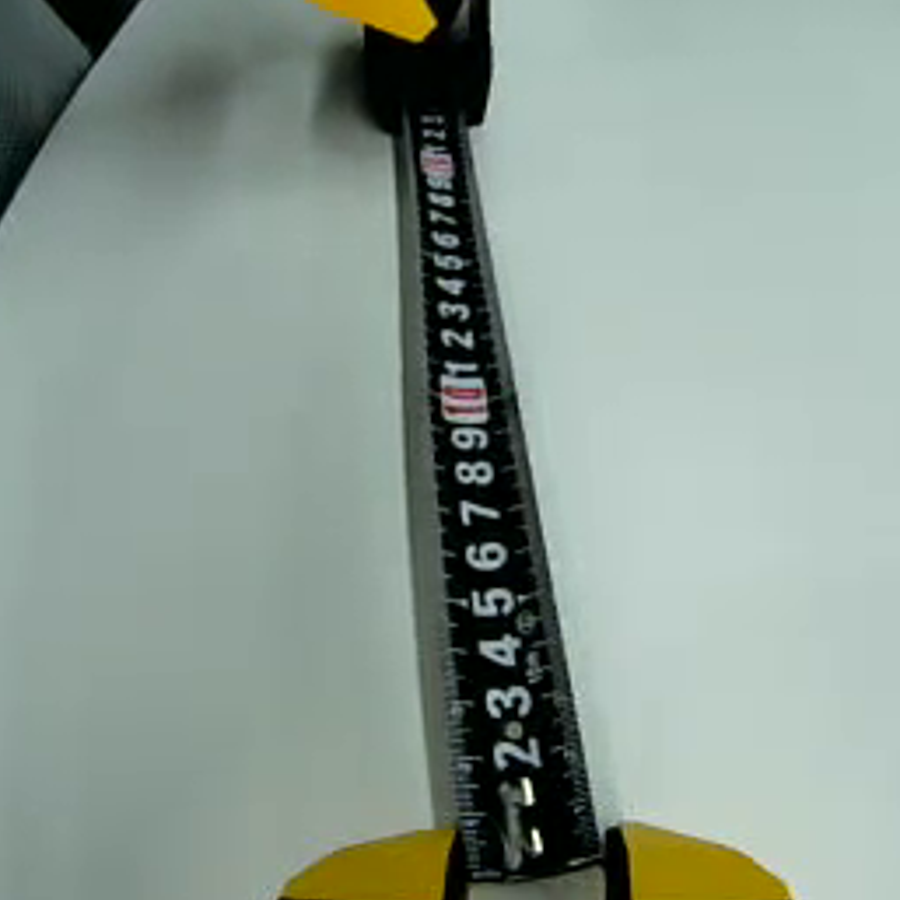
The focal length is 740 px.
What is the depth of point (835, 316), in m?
0.205
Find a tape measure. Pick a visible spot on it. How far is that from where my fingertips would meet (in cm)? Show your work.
Where the fingertips would meet: pixel (561, 800), depth ≈ 12.5 cm
Tape measure: pixel (495, 628), depth ≈ 14.5 cm
Forward = object depth − fingertip depth = 14.5 − 12.5 = 2.0 cm
Right of the fingertips ≈ -1.3 cm
Down from the fingertips ≈ -2.8 cm
Straight-line distance = √(forward² + right² + down²) = √(2.0² + (-1.3)² + (-2.8)²) = 3.7 cm
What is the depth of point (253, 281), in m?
0.211
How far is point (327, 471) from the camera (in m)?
0.175
